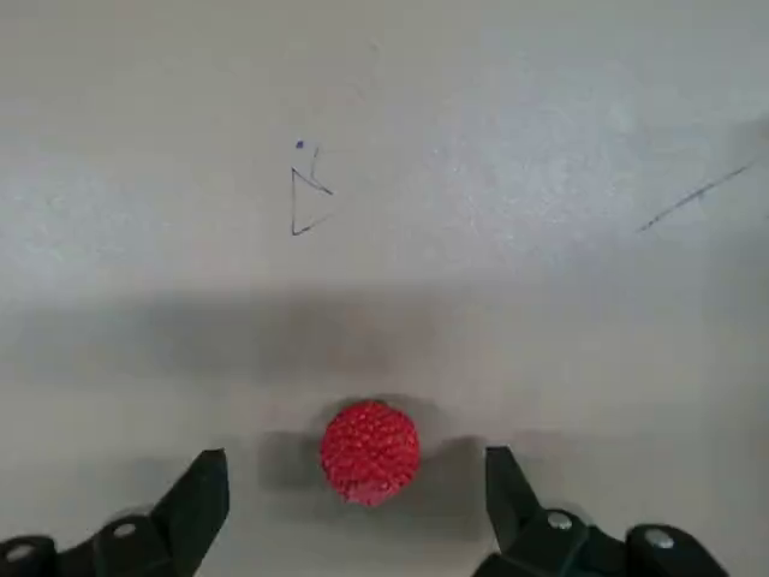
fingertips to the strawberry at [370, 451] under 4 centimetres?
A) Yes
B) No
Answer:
A
